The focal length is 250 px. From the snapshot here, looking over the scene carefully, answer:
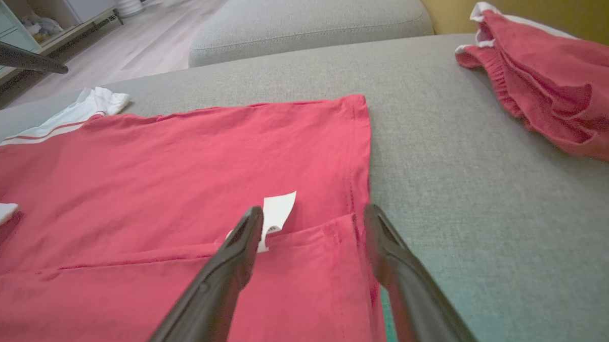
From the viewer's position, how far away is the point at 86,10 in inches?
85.75

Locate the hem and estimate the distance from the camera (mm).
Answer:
(359,158), 169 mm

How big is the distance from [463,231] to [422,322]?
0.104 metres

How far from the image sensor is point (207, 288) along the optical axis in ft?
0.217

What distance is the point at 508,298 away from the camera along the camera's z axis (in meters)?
0.115

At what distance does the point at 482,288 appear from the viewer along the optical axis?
0.391 feet

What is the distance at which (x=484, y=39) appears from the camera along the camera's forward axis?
8.57 inches

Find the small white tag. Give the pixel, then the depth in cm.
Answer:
[280,206], 15.7 cm

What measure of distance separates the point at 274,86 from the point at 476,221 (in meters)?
0.225

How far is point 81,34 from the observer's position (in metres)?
2.172

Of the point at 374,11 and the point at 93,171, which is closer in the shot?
the point at 93,171

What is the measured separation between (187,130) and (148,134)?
0.135 feet

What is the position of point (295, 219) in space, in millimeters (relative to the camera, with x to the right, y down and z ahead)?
(-6, 30, 154)

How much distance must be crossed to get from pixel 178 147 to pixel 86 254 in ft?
0.336

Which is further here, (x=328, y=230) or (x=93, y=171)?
(x=93, y=171)

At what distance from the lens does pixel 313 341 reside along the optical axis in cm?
10.6

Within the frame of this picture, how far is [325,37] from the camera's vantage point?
52.2 centimetres

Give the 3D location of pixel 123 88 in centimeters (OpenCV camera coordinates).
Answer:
(-25.8, -11.7, 36.4)

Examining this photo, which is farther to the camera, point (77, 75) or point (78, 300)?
point (77, 75)
